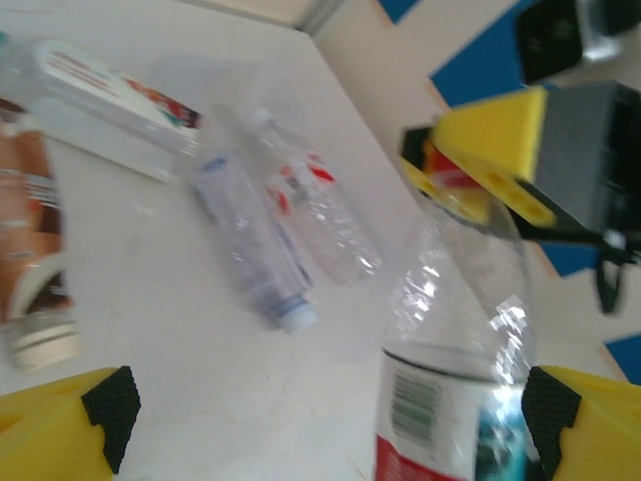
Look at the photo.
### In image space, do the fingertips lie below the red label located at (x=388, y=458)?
No.

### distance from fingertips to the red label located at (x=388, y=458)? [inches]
3.4 inches.

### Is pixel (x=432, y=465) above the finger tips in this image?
No.

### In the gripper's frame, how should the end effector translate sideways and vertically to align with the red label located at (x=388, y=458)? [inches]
1.0 inches to the right, 3.0 inches down.

